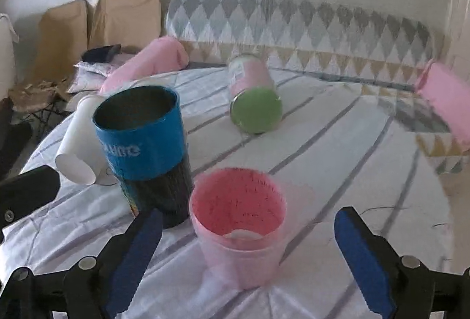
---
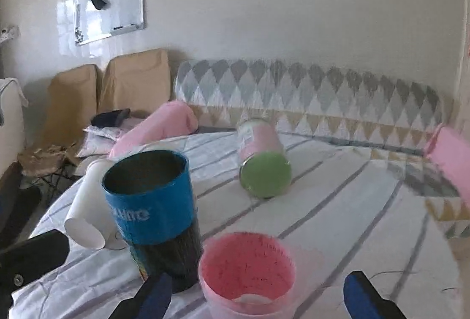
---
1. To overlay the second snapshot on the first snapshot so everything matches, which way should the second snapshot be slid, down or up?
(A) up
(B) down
A
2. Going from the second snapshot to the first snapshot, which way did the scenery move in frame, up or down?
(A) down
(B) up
B
